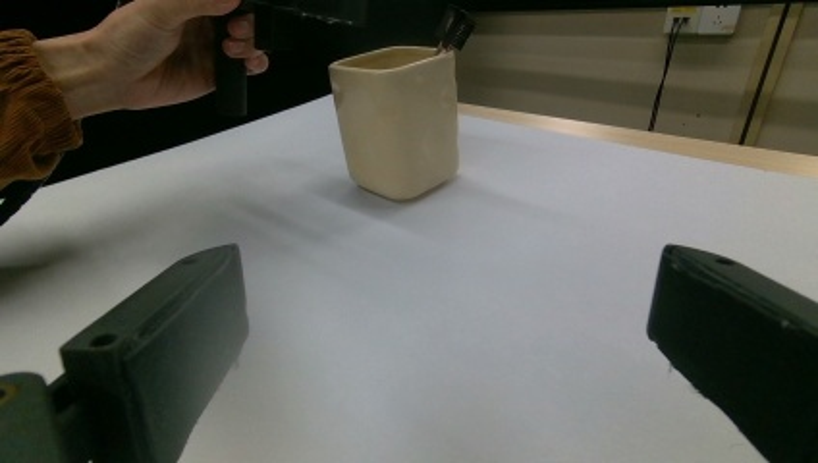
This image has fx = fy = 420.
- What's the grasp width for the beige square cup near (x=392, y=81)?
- 10 centimetres
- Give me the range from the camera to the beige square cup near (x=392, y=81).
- 30 centimetres
